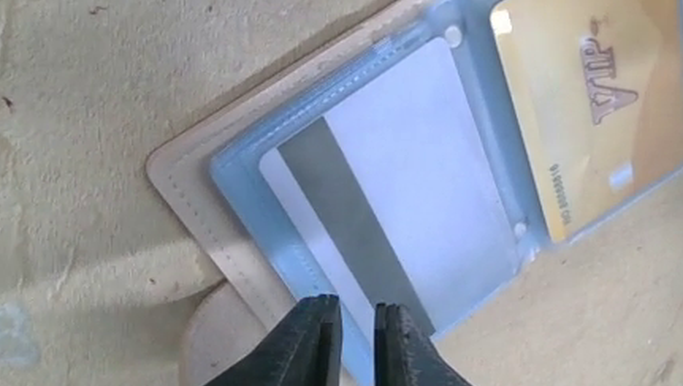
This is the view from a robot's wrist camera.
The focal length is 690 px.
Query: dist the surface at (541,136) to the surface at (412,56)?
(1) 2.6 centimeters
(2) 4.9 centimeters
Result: 2
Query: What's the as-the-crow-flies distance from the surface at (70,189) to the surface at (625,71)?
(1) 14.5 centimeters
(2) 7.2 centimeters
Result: 1
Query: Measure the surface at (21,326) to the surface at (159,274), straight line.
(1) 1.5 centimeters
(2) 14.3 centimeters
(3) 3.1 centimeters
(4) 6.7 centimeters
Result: 3
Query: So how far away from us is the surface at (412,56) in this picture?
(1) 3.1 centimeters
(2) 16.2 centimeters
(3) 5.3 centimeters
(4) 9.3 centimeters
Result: 2
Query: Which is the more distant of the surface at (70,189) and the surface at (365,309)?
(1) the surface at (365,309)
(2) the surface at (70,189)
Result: 1
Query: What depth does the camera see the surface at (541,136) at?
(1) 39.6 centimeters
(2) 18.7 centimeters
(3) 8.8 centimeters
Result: 2
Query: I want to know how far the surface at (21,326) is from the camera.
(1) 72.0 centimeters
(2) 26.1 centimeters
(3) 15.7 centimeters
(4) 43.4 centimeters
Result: 3
